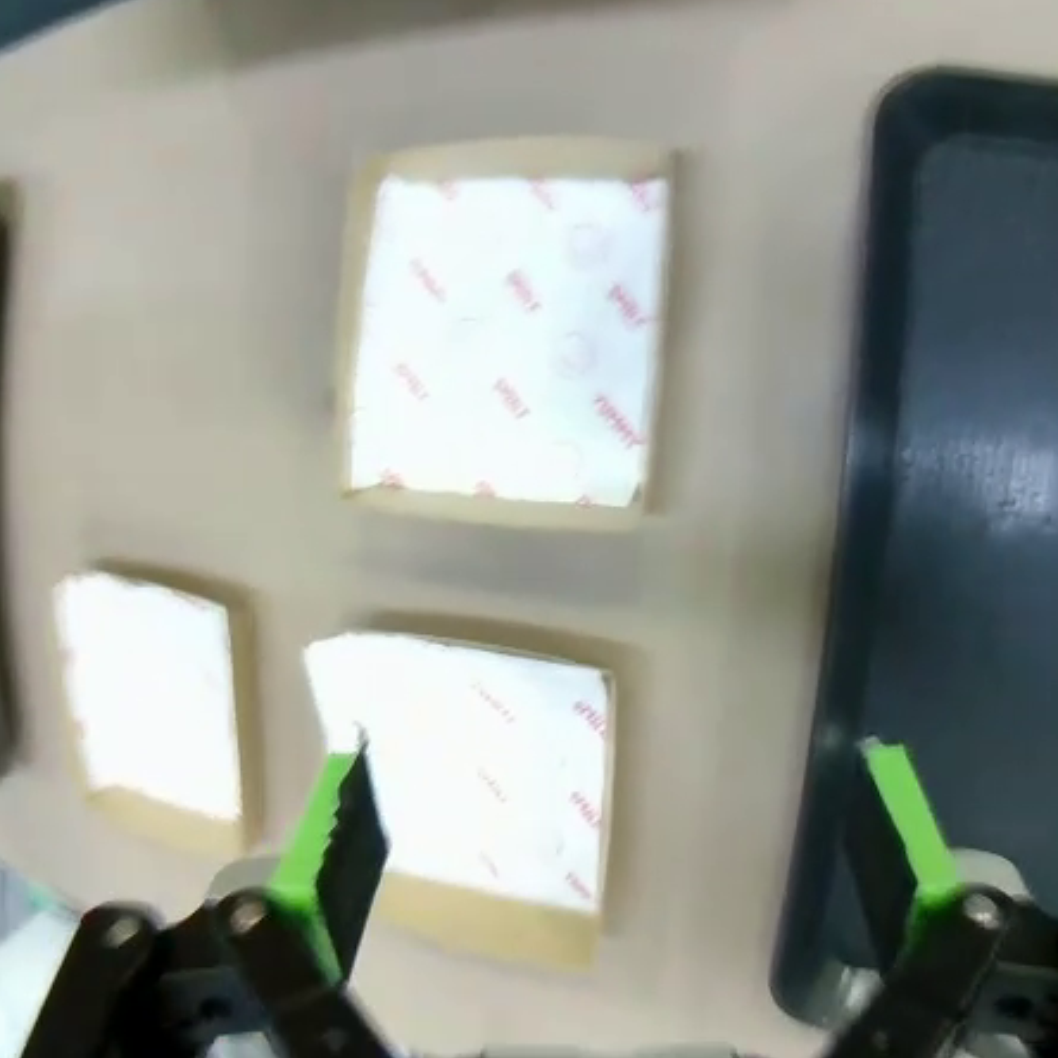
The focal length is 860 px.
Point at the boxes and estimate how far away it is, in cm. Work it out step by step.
Position in the image: (505, 334)
Endpoints: (486, 520), (517, 139)
Apparent span = √((517 − 486)² + (520 − 139)²) = 382 px
True span ≈ 16.2 cm
Depth = focal length × true span ÷ apparent span = 860 × 16.2 ÷ 382 = 36.5 cm
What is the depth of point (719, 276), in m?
0.320
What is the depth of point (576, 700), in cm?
35.9
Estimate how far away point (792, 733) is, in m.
0.338
